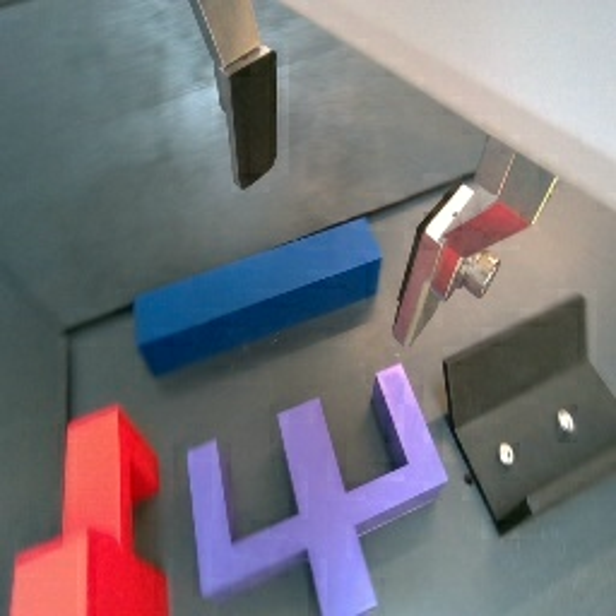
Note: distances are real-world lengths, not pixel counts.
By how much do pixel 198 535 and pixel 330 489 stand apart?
0.08 m

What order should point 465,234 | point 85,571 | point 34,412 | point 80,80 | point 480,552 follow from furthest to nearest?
point 80,80 > point 34,412 > point 480,552 > point 85,571 > point 465,234

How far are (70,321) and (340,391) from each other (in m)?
0.24

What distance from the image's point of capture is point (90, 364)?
1.049 ft

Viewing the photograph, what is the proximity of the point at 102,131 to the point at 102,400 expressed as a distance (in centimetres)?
17.0

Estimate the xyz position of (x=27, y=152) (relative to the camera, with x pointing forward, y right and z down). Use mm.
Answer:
(308, -225, -98)

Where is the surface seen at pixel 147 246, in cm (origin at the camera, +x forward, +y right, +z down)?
(33.4, -13.6, -4.3)

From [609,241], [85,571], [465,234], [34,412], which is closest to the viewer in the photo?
[465,234]

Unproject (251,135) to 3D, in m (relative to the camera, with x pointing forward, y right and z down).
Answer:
(0.146, -0.019, -0.051)

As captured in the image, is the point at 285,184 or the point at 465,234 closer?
the point at 465,234

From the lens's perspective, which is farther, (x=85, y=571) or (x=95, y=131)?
(x=95, y=131)

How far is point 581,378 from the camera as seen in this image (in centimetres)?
28.5

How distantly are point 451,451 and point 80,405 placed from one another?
0.29m

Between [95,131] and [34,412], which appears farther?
[95,131]

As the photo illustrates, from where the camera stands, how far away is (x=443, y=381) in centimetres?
29.7

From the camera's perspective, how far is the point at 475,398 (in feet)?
0.89

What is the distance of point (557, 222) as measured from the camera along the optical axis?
364 millimetres

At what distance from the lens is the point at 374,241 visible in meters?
0.32

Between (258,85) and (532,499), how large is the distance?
0.708 feet

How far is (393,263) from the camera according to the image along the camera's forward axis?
0.35 metres

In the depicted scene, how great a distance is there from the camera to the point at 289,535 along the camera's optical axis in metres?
0.23

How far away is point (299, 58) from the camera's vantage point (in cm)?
34.1

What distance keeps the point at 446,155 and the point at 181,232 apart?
0.27m
